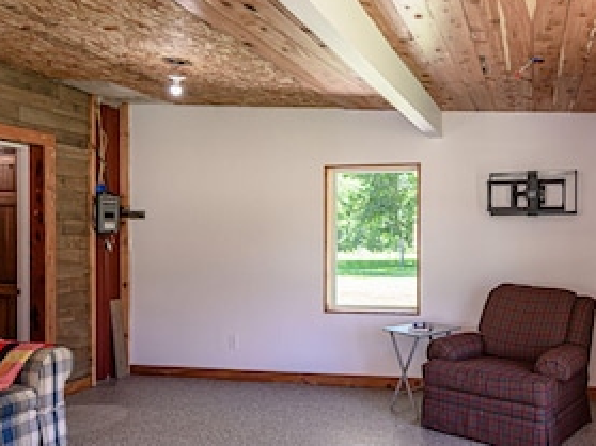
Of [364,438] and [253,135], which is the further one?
[253,135]

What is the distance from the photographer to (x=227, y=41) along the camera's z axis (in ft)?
12.6

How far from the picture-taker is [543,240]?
5.56 m

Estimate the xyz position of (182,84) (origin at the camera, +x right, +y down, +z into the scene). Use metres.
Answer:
(-0.81, -0.99, 5.13)

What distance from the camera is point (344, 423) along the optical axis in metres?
4.81

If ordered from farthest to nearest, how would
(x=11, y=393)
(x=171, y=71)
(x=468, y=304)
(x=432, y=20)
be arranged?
(x=468, y=304) → (x=171, y=71) → (x=11, y=393) → (x=432, y=20)

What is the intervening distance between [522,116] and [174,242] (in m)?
3.07

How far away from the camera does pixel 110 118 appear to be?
6195mm

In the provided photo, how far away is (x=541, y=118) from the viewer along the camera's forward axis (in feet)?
18.2

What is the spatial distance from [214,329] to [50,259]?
1546mm

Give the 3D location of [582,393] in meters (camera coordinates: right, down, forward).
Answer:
(1.82, 1.09, 4.64)

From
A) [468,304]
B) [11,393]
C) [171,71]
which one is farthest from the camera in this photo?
[468,304]

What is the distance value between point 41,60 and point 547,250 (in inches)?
153

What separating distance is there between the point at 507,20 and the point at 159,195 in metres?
3.96

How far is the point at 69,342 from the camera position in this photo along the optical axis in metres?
5.60

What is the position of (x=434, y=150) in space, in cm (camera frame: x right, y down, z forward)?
(109, -58, 575)

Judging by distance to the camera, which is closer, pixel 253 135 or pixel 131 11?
pixel 131 11

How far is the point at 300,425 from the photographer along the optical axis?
4.77 meters

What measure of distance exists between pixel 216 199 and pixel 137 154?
2.71 ft

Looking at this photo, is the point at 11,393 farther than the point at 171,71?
No

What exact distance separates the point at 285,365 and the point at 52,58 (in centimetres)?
306

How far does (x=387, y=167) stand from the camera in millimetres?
5872

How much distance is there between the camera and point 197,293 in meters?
6.27
